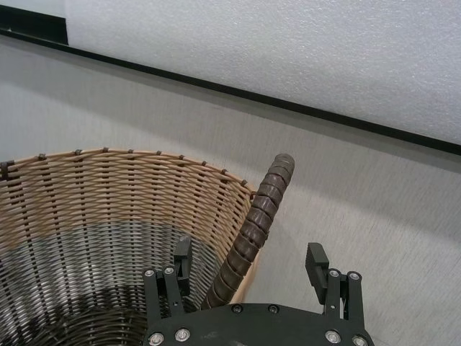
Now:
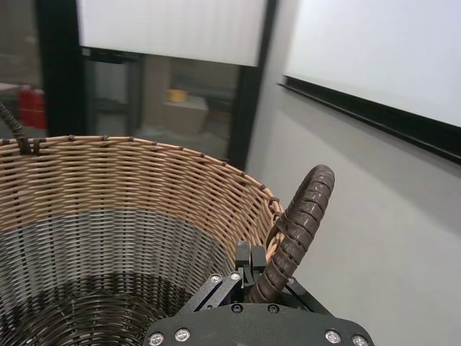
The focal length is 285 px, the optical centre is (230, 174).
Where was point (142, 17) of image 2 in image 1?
out of view
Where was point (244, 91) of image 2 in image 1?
hidden
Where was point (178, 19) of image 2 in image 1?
out of view
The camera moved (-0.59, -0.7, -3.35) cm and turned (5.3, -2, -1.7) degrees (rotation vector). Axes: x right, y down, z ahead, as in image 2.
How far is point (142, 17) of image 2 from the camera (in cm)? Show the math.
Match in image 1: out of view, so can't triangulate
Depth ≈ 137.7 cm
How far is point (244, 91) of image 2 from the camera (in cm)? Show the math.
Match in image 1: hidden, so can't triangulate
Depth ≈ 172.1 cm
